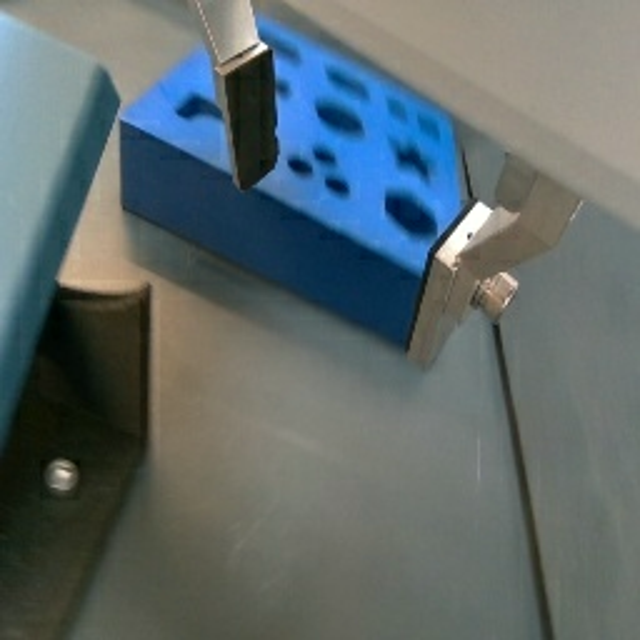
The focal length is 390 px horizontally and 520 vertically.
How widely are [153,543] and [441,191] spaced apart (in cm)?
26.5

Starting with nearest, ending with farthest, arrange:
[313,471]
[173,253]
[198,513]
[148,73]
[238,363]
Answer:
1. [198,513]
2. [313,471]
3. [238,363]
4. [173,253]
5. [148,73]

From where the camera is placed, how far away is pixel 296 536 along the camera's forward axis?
183mm

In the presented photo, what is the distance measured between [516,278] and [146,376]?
0.975ft

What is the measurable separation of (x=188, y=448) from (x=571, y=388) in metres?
0.235

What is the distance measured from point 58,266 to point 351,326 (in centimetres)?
17.7

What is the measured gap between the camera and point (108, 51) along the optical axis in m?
0.368

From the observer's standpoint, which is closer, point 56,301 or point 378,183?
point 56,301

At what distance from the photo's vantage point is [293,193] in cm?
24.1

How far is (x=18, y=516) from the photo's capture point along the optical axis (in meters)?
0.148

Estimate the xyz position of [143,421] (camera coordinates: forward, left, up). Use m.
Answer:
(0.174, 0.076, -0.034)

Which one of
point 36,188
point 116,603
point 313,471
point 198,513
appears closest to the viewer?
point 36,188

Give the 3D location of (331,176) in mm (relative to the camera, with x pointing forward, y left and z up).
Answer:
(267, -13, 74)

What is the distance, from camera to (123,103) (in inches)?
12.97

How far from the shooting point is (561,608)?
0.191 m

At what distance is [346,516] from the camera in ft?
0.642

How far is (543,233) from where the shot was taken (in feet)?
0.283

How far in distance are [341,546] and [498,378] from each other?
0.167m

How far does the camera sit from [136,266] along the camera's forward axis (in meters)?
0.240

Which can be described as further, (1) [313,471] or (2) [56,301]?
(1) [313,471]

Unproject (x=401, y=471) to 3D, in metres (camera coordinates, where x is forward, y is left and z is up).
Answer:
(0.219, -0.050, -0.064)

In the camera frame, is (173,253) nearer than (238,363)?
No

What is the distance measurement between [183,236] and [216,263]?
0.087 ft
